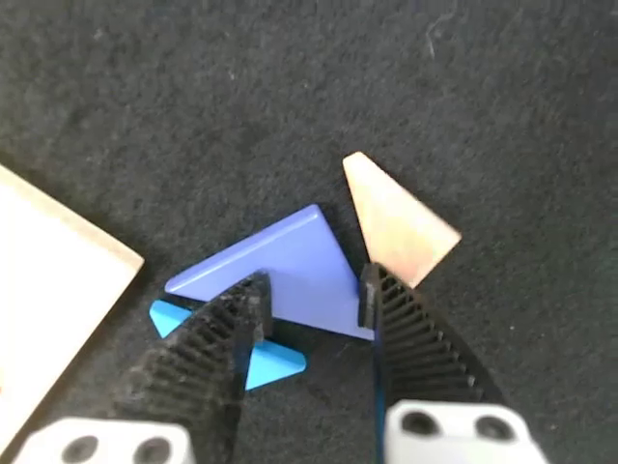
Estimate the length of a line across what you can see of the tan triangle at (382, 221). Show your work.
True size: about 2.0 cm
Endpoints: (365, 244), (408, 191)
Size in the image = sqrt((408 - 365)^2 + (244 - 191)^2) = 68 px
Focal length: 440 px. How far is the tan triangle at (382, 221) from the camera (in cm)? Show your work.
Depth = focal length * true size / size in the image = 440 * 2.0 / 68 = 12.9 cm
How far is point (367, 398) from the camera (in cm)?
15.0
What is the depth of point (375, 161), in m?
0.124
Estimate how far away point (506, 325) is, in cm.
14.7
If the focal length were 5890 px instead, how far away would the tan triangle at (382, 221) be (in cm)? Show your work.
Depth = focal length * true size / size in the image = 5890 * 2.0 / 68 = 173.2 cm
